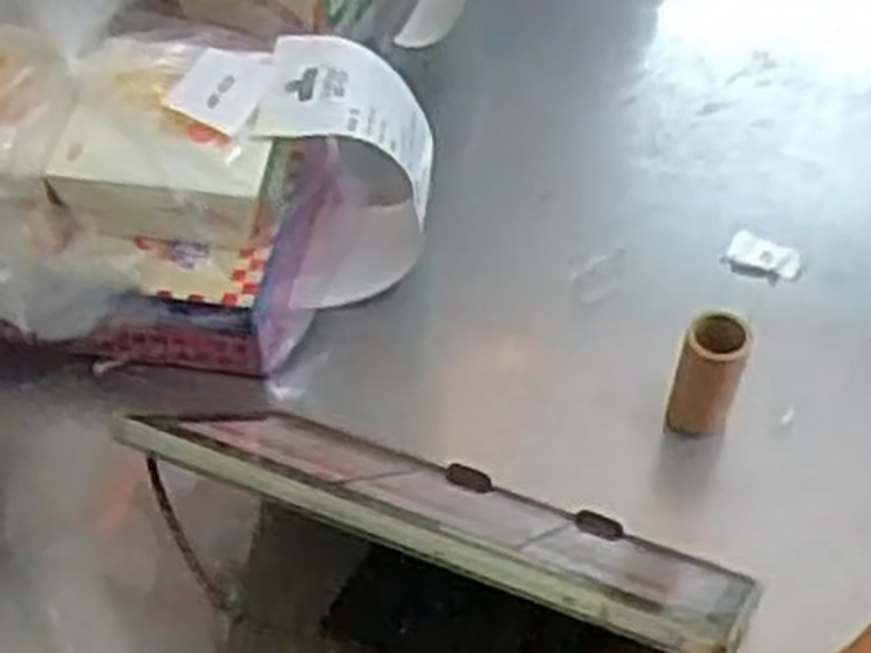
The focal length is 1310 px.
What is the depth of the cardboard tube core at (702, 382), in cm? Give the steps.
Opposite edges: (726, 311), (690, 439)
Physical size ≈ 6.6 cm
Apparent size = √((726 - 690)² + (439 - 311)²) = 133 px
Depth = focal length × physical size / apparent size = 1310 × 6.6 / 133 = 65.0 cm
